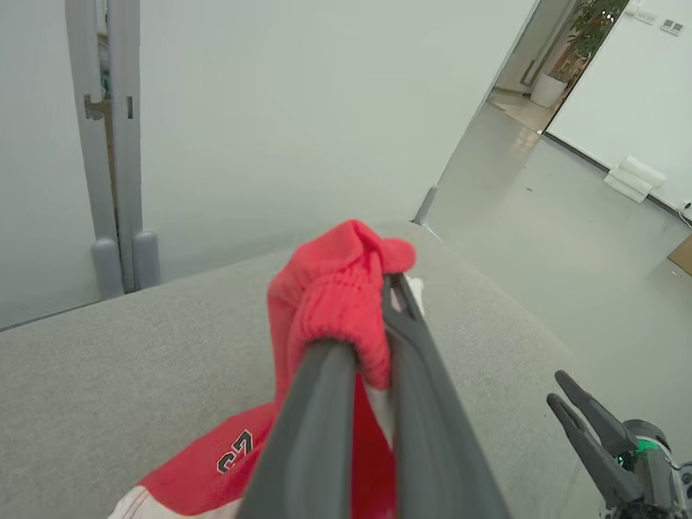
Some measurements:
how far away is the spot at pixel (381, 210) from the spot at pixel (324, 189)
Give it in mm. No need to be exact. Use a full sentence. -> The estimated distance from the spot at pixel (381, 210) to the spot at pixel (324, 189) is 298 millimetres.
Can you tell how far the spot at pixel (16, 486) is from the camera? Give it in mm. No need to be exact. Use a full sentence. -> Looking through the camera, the spot at pixel (16, 486) is about 279 millimetres away.
In this picture, how far from the camera is the spot at pixel (387, 155)? Give it in mm. No need to be exact. Use a full sentence. -> From the viewpoint of this photo, the spot at pixel (387, 155) is 980 millimetres away.
what is distance of the spot at pixel (231, 293) to the camera
Give it in mm. No need to be exact. Use a full sentence. -> The estimated depth of the spot at pixel (231, 293) from the camera is 513 millimetres.
I'd like to know which is nearer the camera: the spot at pixel (45, 53) or the spot at pixel (324, 189). Use a full sentence. -> The spot at pixel (45, 53) and the spot at pixel (324, 189) differ in depth, and the closer of them is the spot at pixel (45, 53).
Tell me the distance from the viewpoint to the spot at pixel (381, 210). Give it in mm. No need to be exact. Use a full sentence. -> The range from the camera to the spot at pixel (381, 210) is 1152 millimetres.
Find the distance between the spot at pixel (229, 386) and the camera. Give it in mm. No need to be exact. Use a full sentence. -> In camera coordinates, the spot at pixel (229, 386) has a depth of 399 millimetres.
